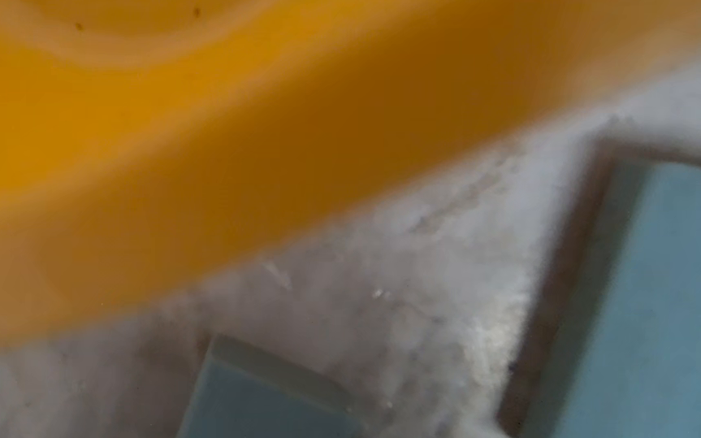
Let me know the depth of the spot at (x=546, y=290).
Answer:
9 cm
Find the distance between the spot at (x=584, y=29) and the camera.
Answer:
8 cm
How much distance lies between the spot at (x=605, y=54) and the spot at (x=394, y=278), point to point?
Answer:
4 cm
the depth at the spot at (x=394, y=278)?
Answer:
9 cm
6 cm — is the spot at (x=32, y=401) closer than that to the camera?
Answer:
no
the camera and the spot at (x=605, y=54) less than 14 cm apart?
Answer:
yes
